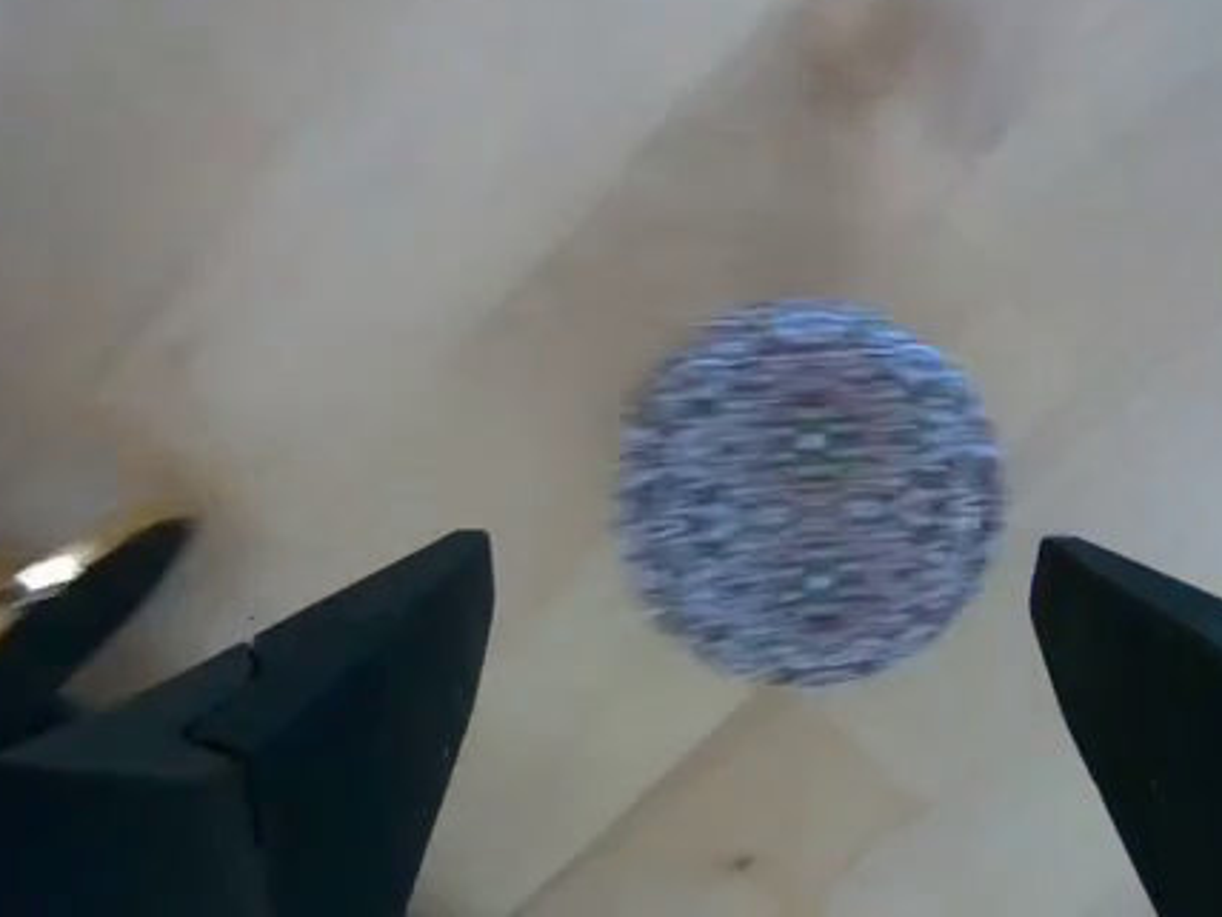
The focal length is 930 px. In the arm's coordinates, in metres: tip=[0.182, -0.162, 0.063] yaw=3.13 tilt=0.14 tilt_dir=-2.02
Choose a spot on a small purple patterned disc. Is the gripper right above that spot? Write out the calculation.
Small purple patterned disc: at (809, 444)
Going straight down, the gripper lands at: (725, 484)
Gap right in the picture ≈ 0.013 m
Gap up in the picture ≈ 0.006 m
Picture right, in the arm's axes = (cos(yaw), sin(yaw)) = (cos(3.13), sin(3.13)) = (-1.000, 0.012)
Picture up, in the arm's axes = (-sin(yaw), cos(yaw)) = (-0.012, -1.000)
Move = gap right × picture right + gap up × picture up = 0.013 × (-1.000, 0.012) + 0.006 × (-0.012, -1.000) = (-0.013, -0.006) m
New position = tip + move = (0.182, -0.162) + (-0.013, -0.006) = (0.169, -0.168) m
Length of the move = √((-0.013)² + (-0.006)²) = 0.014 m
Lined up (within 0.02 m)? 0.014 < 0.02, so yes
